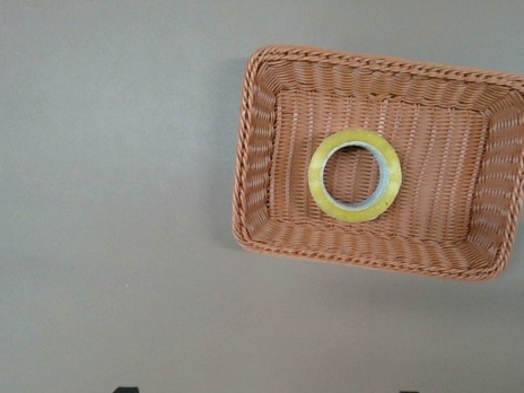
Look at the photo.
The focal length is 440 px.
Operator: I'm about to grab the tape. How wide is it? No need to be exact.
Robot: 12 centimetres.
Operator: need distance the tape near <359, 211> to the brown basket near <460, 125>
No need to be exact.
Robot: 17 centimetres.
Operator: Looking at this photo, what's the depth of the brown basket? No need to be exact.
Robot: 56 centimetres.
